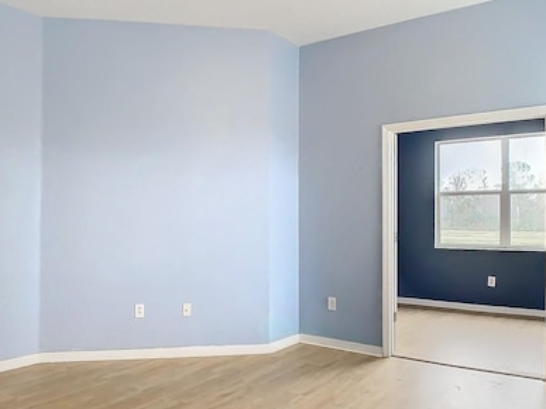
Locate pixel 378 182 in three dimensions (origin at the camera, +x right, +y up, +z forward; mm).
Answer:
(978, 194, 4460)

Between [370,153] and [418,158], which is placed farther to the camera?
[418,158]

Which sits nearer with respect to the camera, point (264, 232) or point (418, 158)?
point (264, 232)

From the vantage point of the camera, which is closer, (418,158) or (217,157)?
(217,157)

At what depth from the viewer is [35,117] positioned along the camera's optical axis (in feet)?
13.3

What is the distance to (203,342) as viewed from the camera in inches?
168

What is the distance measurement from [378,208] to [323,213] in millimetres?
570

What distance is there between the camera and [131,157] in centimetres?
423

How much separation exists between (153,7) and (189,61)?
1.83ft

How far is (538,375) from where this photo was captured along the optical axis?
3.74 m

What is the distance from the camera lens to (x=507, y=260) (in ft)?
21.1

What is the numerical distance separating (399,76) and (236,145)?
1.61m

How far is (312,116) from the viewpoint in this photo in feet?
16.0

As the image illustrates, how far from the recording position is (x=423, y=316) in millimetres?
6251

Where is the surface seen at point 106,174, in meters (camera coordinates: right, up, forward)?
(-1.50, 0.27, 4.17)

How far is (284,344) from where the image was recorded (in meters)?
4.57

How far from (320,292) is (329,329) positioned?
0.37 m

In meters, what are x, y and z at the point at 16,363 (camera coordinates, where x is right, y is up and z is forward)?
(-2.17, -1.34, 3.78)

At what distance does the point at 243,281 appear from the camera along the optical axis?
174 inches

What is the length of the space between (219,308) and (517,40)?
10.9 feet

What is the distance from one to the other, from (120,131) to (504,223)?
515 cm
